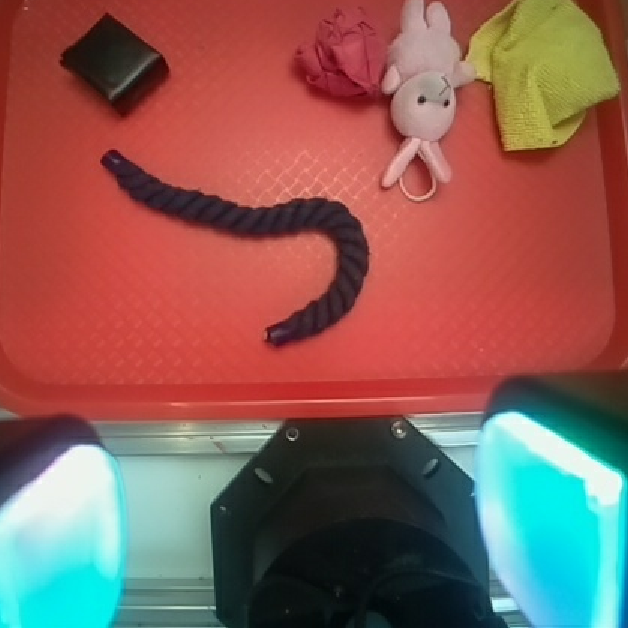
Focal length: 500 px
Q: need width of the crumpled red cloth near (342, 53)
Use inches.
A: 2.0 inches
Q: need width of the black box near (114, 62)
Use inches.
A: 1.9 inches
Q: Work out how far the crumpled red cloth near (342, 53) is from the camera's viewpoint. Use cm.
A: 27.0 centimeters
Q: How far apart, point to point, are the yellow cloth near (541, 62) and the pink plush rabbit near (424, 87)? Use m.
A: 0.072 meters
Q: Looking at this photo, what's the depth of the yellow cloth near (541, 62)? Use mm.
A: 276 millimeters
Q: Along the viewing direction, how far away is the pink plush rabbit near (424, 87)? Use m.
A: 0.273 meters
